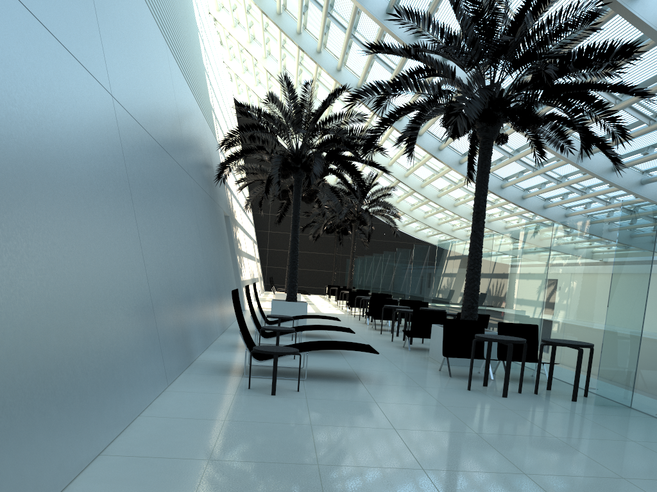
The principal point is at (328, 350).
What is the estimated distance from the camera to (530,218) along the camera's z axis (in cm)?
2524

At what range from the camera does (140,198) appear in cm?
666

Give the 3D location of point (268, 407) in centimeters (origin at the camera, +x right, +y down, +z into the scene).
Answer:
(-64, 61, 597)

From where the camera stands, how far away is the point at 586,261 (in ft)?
28.5

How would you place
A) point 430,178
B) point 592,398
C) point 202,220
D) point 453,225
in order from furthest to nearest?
1. point 453,225
2. point 430,178
3. point 202,220
4. point 592,398

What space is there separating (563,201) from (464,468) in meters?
18.8

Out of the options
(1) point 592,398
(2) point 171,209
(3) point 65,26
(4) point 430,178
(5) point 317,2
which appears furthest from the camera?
(4) point 430,178

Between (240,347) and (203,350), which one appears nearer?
(203,350)

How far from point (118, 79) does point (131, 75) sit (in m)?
0.86

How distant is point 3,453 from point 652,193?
1793 cm

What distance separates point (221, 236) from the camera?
50.3 feet

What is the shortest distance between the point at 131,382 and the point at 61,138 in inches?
84.2

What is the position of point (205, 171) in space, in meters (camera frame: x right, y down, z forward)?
(-3.09, -4.50, 14.08)

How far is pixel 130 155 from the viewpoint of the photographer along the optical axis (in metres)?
6.52

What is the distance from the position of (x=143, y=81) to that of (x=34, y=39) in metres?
4.14

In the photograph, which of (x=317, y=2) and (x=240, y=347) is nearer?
(x=240, y=347)

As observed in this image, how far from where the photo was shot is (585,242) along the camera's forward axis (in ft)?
28.7

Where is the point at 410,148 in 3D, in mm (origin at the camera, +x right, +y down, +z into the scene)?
(1315, -3210, 8919)

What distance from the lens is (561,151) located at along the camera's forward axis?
38.4 feet

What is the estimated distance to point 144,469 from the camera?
3.92 meters

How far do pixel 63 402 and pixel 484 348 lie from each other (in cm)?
786

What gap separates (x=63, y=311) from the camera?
3882 millimetres

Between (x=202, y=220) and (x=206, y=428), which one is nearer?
(x=206, y=428)
